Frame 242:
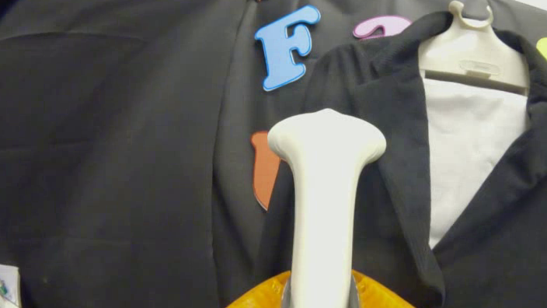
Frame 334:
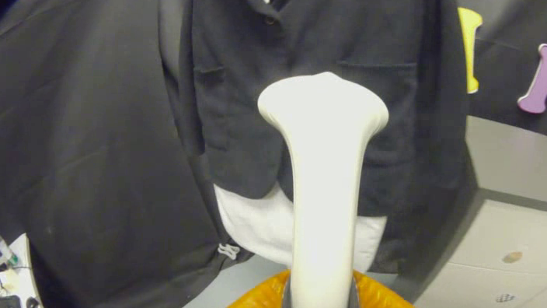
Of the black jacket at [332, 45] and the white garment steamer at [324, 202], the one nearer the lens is the white garment steamer.
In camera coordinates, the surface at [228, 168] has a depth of 43.6 centimetres.
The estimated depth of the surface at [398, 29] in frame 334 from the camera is 23.7 centimetres.
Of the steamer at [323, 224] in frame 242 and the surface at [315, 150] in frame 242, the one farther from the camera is the surface at [315, 150] in frame 242.
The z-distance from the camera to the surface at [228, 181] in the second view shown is 44.5 centimetres.
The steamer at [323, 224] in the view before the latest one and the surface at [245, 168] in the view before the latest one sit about 75.3 centimetres from each other.
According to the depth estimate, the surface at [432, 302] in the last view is 33.0 centimetres from the camera.
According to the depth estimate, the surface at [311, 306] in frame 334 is 9.8 centimetres from the camera.
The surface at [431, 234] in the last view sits 37.9 centimetres from the camera.
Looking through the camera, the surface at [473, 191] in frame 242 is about 17.6 centimetres away.
